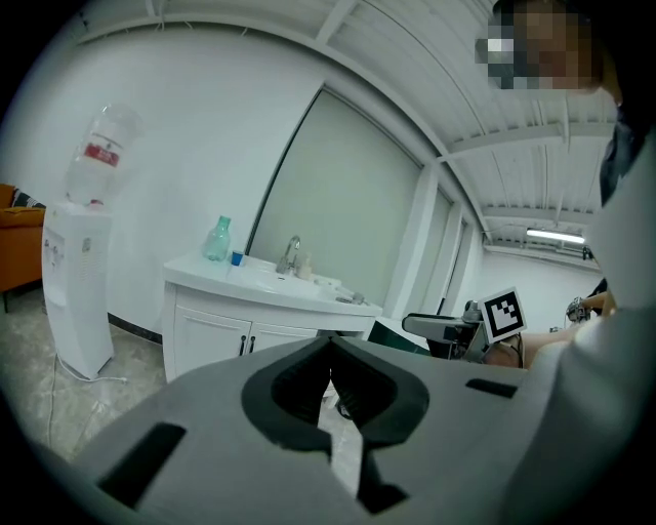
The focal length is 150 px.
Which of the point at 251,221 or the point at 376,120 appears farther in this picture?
the point at 376,120

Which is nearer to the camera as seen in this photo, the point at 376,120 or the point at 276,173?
the point at 276,173

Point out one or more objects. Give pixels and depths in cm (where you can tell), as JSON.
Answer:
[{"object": "faucet", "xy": [290, 253]}, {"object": "cup", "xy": [238, 257], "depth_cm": 80.5}, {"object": "bottle", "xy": [215, 240], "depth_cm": 70.5}]

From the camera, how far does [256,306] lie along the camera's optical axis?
1.747ft

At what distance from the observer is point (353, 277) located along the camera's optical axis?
4.838 ft

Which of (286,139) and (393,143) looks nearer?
(286,139)

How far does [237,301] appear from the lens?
49.8 centimetres

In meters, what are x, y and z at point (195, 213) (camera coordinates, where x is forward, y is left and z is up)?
(0.744, 0.804, 0.289)

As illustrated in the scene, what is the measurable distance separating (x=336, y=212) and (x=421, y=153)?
1484 millimetres

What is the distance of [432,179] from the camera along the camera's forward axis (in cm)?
163.6

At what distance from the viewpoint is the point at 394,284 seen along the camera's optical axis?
1.72 meters

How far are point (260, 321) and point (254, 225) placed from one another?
72.3cm

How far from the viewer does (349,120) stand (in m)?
1.20

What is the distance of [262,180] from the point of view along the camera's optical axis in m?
0.88

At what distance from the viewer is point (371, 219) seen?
4.836ft

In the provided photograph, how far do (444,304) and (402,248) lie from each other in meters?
1.87

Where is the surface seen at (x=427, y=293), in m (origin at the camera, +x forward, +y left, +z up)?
(2.211, -1.601, -0.520)

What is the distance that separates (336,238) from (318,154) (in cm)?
73.8
